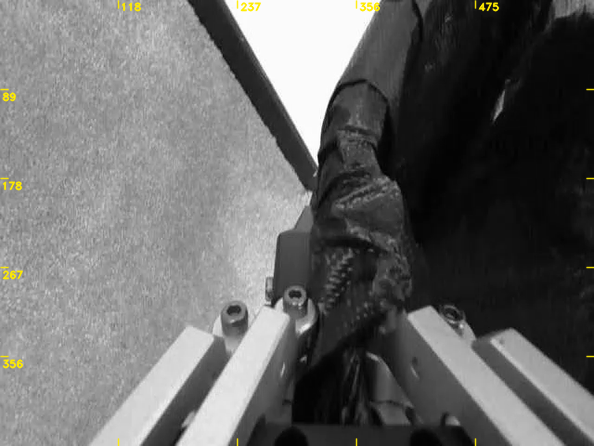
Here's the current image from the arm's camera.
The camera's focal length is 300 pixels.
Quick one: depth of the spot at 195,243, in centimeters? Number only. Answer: 43.8
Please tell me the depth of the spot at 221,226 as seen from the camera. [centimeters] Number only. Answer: 47.7
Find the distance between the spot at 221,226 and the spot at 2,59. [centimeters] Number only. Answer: 28.1
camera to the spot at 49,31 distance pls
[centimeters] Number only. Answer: 30.1
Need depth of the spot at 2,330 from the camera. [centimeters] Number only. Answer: 27.2
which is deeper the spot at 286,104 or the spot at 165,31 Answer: spot at 286,104
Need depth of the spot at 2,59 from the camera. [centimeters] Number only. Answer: 27.4
